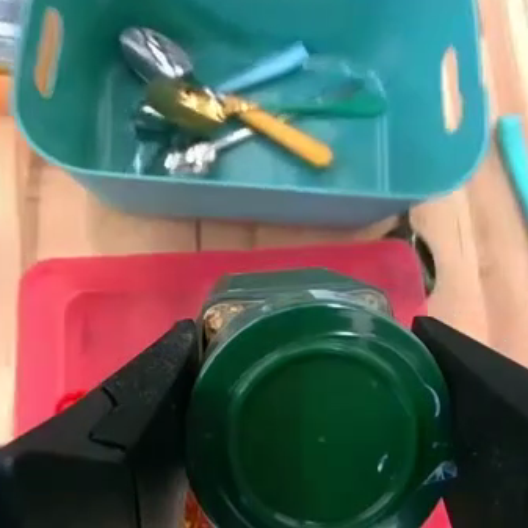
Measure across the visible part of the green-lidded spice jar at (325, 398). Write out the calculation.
Actual span ≈ 4.1 cm
Edge pixels: (190, 398), (447, 398)
Span in pixels = 447 − 190 = 257 px
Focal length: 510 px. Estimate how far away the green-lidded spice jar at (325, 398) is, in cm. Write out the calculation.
Depth = focal length × actual span / span in pixels = 510 × 4.1 / 257 = 8.1 cm
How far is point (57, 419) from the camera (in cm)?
6.5
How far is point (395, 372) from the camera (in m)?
0.080
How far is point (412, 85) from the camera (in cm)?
39.0
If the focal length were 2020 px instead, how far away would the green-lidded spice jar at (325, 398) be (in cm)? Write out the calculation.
Depth = focal length × actual span / span in pixels = 2020 × 4.1 / 257 = 32.2 cm
